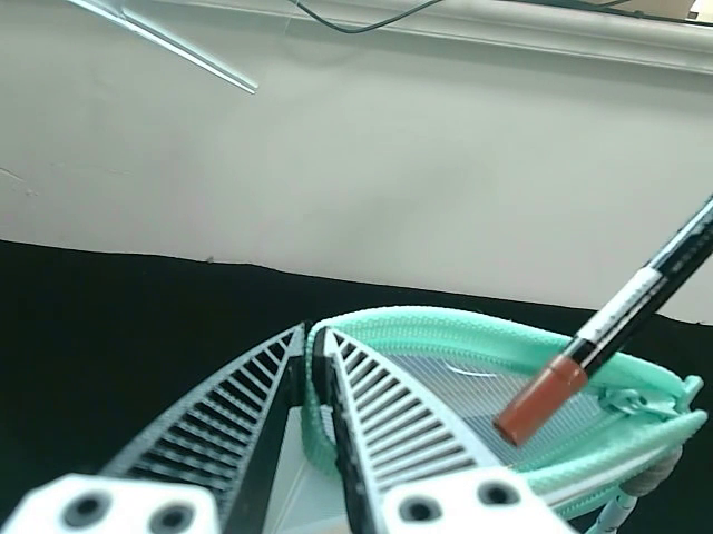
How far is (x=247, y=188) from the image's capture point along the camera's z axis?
60.6cm

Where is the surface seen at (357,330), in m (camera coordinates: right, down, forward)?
(0.001, 0.018, 0.157)

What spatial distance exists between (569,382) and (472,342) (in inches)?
1.30

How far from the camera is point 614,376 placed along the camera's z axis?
0.167 meters

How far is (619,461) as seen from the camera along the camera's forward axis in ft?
0.498

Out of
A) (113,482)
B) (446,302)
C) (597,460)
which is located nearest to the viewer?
(113,482)

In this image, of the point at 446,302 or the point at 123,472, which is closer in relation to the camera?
the point at 123,472

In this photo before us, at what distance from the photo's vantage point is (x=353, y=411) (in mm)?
100

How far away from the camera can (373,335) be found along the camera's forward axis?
0.522 ft

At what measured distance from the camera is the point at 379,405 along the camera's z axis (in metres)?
0.101

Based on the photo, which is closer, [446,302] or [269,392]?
[269,392]

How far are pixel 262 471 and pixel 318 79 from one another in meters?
0.525

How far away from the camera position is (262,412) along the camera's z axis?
0.101m

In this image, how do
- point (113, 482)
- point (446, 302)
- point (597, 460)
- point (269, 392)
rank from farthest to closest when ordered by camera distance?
1. point (446, 302)
2. point (597, 460)
3. point (269, 392)
4. point (113, 482)

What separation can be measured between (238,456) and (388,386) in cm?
3.3

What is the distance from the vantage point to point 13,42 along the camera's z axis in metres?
0.557

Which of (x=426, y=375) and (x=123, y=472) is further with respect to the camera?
(x=426, y=375)

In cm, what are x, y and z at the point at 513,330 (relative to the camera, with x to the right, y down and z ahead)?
(5.3, 1.9, 16.6)

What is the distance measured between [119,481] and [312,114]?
53.7 centimetres

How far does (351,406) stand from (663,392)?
0.122 m

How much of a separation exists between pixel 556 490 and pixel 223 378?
0.102 m

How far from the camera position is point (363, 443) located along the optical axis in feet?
0.302

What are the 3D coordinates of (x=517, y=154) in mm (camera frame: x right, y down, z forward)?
(184, -134, 566)
